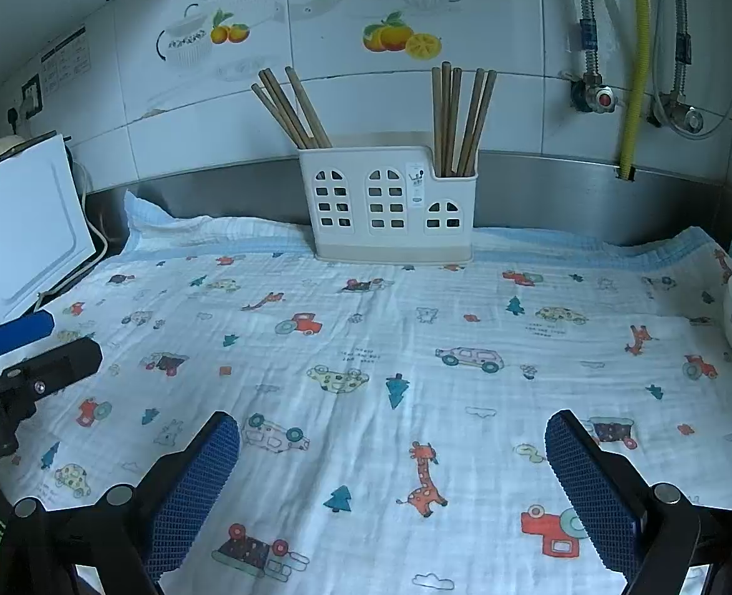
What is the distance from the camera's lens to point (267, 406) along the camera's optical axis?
0.277 metres

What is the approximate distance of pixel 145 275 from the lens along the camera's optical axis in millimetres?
497

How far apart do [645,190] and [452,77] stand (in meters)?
0.344

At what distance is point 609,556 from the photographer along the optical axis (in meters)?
0.057

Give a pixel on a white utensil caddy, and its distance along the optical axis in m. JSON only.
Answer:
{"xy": [390, 208], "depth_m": 0.411}

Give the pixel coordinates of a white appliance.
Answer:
(10, 238)

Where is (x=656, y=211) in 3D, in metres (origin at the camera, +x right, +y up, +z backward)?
(0.409, 0.125, -0.420)

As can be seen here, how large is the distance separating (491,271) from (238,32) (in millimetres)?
476

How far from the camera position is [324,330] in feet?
1.155

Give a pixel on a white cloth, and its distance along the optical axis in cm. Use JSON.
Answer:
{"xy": [453, 382], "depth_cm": 28.2}

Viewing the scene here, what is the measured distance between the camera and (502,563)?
160 mm

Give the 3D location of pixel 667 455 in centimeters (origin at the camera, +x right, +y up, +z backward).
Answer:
(20.8, -10.9, -18.8)

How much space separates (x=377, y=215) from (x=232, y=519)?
1.087 ft

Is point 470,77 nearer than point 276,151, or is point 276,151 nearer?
point 470,77

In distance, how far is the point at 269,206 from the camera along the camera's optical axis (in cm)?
54.8

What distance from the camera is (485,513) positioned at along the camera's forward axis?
18.9 centimetres

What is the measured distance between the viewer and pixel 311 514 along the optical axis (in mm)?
201

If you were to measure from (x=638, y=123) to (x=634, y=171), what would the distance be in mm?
67

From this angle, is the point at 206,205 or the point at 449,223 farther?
the point at 206,205

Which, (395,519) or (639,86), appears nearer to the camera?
(395,519)
